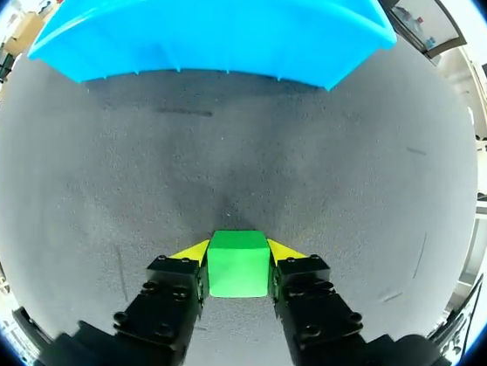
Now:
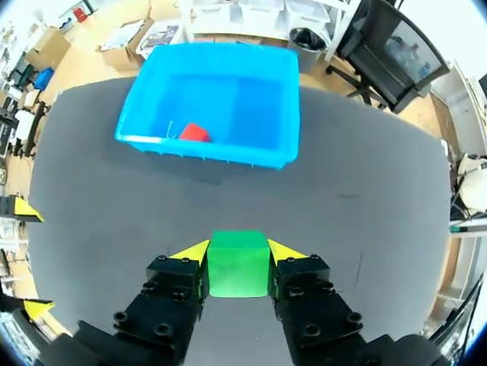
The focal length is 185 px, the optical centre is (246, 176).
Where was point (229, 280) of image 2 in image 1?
moved
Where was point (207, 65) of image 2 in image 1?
out of view
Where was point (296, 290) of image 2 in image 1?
on the gripper
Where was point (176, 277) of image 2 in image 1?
on the gripper
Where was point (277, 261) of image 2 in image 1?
on the gripper
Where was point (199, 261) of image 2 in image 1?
on the gripper
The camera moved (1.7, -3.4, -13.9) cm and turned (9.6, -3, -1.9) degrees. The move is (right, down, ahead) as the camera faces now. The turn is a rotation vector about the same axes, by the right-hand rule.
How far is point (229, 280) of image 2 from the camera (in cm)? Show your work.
In image 1: it moved, so can't triangulate
Depth: about 9.0 cm
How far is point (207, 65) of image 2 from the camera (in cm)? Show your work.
In image 1: out of view, so can't triangulate
Depth: about 25.8 cm
